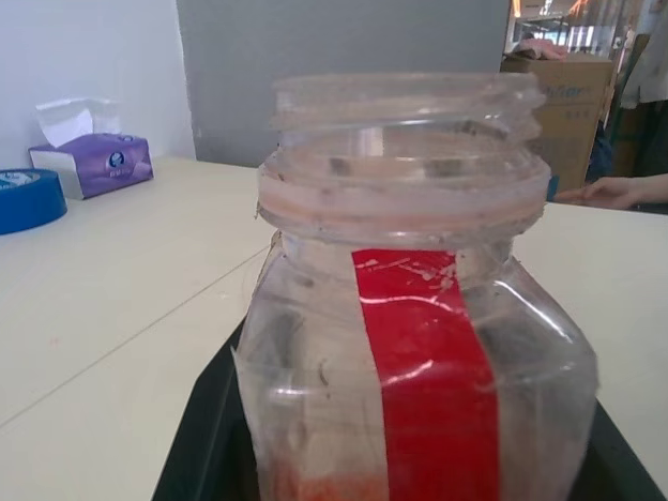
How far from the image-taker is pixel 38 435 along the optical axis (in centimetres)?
21.1

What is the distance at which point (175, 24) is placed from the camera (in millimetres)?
753

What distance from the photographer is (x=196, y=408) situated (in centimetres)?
6.6

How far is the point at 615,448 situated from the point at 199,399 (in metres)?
0.066

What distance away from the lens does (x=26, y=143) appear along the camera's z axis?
569 millimetres

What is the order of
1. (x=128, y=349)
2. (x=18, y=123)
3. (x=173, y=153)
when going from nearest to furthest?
(x=128, y=349)
(x=18, y=123)
(x=173, y=153)

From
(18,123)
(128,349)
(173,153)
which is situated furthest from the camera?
(173,153)

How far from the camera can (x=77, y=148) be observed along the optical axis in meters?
0.554

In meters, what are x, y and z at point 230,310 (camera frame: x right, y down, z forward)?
(-0.077, 0.045, 0.315)

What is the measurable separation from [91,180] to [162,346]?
38.5 centimetres

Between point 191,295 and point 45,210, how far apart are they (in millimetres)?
268

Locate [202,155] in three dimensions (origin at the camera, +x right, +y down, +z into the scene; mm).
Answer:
(-265, -192, 855)

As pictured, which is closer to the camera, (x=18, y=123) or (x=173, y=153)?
(x=18, y=123)

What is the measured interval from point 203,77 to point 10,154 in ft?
1.154

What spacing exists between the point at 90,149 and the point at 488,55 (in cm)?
56.4

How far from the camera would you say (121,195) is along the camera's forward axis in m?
0.574

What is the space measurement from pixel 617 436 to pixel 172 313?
0.969 ft

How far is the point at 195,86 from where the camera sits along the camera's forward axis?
795 millimetres

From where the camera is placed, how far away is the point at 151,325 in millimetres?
298

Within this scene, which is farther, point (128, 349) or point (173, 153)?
point (173, 153)

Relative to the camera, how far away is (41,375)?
250 mm

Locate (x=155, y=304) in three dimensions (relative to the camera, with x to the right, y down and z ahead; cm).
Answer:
(-13.6, 4.1, 32.2)
